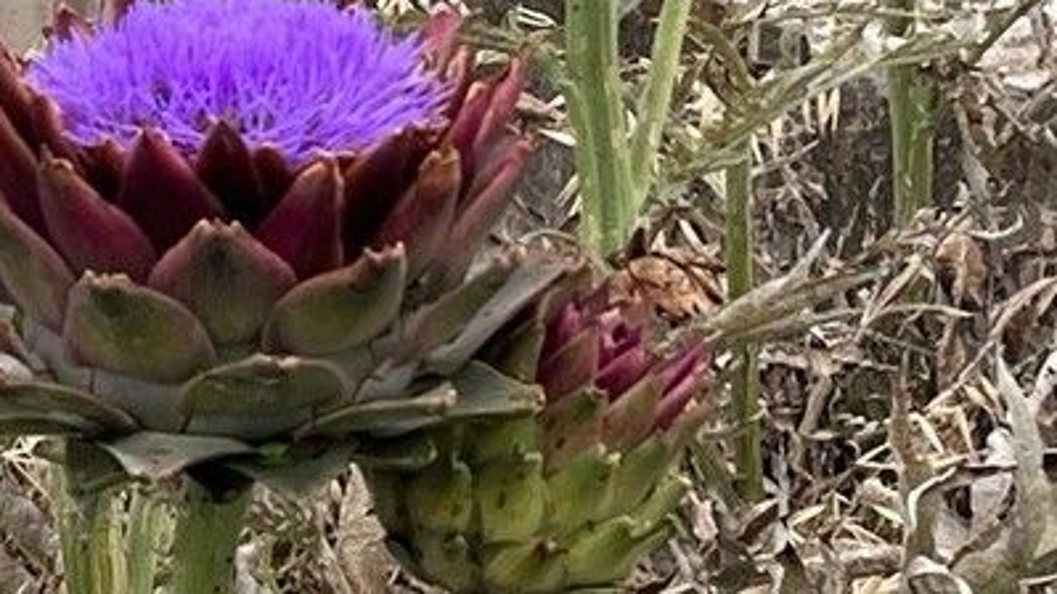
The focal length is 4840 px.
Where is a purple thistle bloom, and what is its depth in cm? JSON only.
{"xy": [242, 72], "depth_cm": 107.8}
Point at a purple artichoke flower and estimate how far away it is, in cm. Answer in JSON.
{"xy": [223, 234], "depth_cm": 106.3}
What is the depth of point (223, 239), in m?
1.06
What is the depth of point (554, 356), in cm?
112.1
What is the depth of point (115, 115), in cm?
108.2
